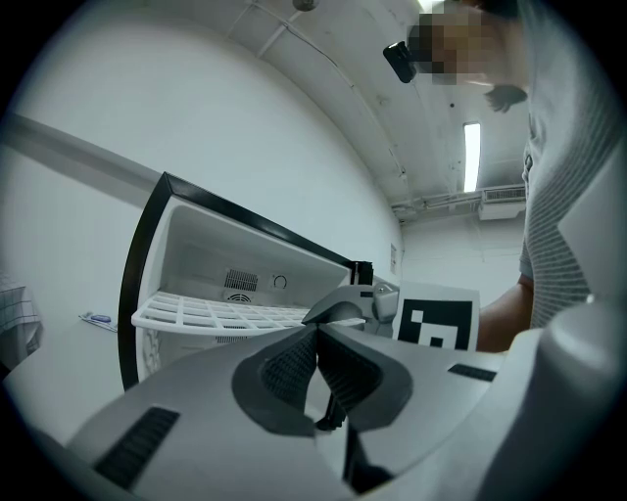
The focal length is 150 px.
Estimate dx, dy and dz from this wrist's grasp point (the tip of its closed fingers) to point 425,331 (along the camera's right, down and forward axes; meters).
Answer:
(0.068, 0.001, -0.030)

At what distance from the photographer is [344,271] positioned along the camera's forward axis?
362 mm

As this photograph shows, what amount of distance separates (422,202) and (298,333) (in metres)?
3.145

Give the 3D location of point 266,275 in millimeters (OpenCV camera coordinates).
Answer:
(-137, 68, 420)

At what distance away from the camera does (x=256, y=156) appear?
2.606 ft

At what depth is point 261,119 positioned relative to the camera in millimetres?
811

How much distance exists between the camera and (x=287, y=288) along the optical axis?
468mm

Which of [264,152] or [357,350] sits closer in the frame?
[357,350]

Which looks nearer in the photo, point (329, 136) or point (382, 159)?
point (329, 136)

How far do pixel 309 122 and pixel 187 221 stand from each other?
1.564 m

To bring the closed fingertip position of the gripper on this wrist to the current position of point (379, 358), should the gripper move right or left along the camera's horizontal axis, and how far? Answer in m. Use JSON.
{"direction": "right", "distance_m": 0.024}

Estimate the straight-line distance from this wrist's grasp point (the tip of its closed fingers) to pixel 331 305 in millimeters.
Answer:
73

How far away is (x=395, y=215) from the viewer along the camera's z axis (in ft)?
9.006

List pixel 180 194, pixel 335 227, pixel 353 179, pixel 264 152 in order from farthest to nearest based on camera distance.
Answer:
1. pixel 353 179
2. pixel 335 227
3. pixel 264 152
4. pixel 180 194

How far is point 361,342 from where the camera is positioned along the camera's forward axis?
7.7 centimetres

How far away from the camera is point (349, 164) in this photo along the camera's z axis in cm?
157.4

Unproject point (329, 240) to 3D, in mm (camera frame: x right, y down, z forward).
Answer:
(132, -99, 1210)

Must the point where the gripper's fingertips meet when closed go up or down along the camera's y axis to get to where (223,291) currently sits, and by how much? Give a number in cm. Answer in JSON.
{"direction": "down", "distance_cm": 4.4}

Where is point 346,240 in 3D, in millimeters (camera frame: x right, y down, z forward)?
(310, -114, 1380)

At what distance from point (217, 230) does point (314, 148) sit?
134.7 cm

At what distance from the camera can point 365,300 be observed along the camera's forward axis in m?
0.156

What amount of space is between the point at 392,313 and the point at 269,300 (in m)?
0.380

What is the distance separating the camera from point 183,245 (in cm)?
26.5

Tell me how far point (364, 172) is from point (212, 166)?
1897 mm

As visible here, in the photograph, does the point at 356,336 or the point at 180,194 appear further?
the point at 180,194

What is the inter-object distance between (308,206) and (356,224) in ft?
2.242

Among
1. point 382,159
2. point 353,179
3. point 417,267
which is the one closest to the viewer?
point 353,179
